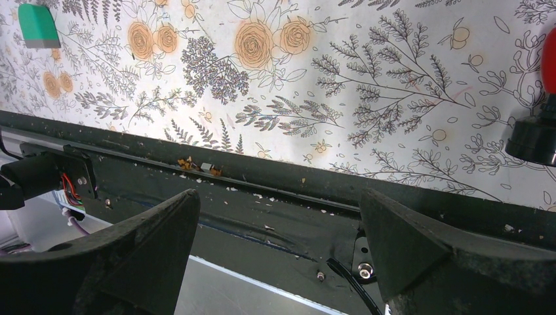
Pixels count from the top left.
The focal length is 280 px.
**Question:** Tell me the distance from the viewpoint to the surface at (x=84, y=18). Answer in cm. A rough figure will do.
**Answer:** The depth is 34 cm.

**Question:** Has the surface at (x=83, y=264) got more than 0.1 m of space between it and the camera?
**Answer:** no

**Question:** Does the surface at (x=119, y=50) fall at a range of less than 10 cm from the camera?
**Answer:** no

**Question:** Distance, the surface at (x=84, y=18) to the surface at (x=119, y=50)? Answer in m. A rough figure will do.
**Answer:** Somewhere around 0.07 m.

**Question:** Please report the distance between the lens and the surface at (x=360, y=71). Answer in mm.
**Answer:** Looks like 223 mm.

